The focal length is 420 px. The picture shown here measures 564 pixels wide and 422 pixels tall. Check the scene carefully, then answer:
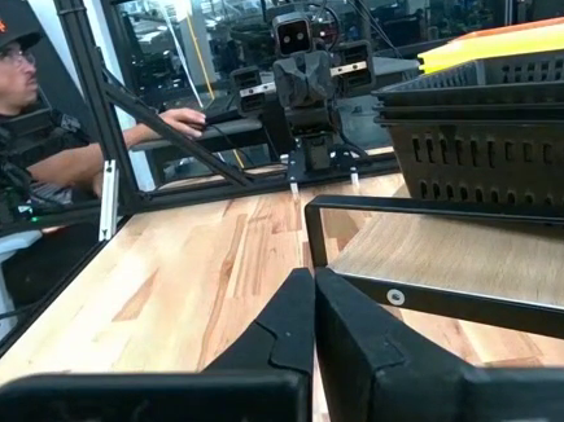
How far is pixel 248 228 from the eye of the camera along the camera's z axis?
2.091 feet

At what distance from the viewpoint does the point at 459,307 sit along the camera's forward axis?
0.158 m

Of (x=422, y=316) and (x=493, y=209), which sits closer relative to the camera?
(x=493, y=209)

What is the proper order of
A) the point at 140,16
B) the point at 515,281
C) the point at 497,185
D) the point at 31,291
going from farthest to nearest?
the point at 140,16
the point at 31,291
the point at 497,185
the point at 515,281

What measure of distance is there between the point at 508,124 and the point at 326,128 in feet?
1.907

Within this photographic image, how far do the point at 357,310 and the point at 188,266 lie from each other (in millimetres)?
500

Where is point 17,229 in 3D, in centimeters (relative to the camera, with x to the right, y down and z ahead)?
(-53.9, 3.8, 84.9)

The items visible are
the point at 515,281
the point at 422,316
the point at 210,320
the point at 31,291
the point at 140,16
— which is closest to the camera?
the point at 515,281

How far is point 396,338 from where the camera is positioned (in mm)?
68

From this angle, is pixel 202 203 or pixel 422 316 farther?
pixel 202 203

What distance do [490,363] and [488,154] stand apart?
0.680ft

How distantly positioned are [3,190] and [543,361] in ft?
2.944

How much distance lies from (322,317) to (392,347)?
0.075 ft

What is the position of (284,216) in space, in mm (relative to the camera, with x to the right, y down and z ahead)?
(4, 9, 656)

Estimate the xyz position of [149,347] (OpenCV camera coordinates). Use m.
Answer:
(-0.128, 0.133, 0.405)

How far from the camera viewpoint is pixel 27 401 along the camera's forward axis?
0.035m

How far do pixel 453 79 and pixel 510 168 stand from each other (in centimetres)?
9.7

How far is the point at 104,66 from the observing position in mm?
726

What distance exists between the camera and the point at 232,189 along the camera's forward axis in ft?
2.645

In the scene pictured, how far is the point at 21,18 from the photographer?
108.06 inches

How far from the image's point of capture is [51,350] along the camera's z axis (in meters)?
0.430

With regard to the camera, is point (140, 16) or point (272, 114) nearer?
point (272, 114)

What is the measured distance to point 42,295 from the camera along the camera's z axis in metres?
0.592
